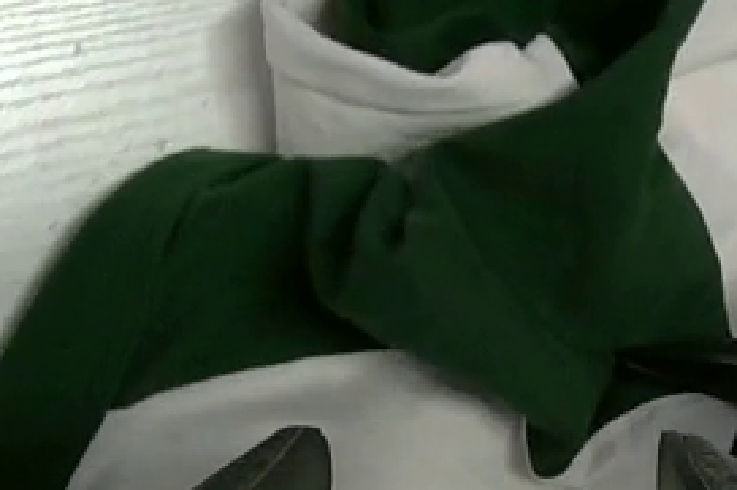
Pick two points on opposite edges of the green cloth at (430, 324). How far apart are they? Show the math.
Real size ≈ 12.1 cm
Opposite edges: (160, 159), (597, 426)
Size in the image = sqrt((597 - 160)^2 + (426 - 159)^2) = 512 px
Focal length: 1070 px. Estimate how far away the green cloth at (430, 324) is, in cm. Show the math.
Depth = focal length * real size / size in the image = 1070 * 12.1 / 512 = 25.3 cm
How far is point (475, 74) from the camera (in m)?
0.241
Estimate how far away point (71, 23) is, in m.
0.235
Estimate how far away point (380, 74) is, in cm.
23.8
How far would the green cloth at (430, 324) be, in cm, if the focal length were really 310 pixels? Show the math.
Depth = focal length * real size / size in the image = 310 * 12.1 / 512 = 7.3 cm
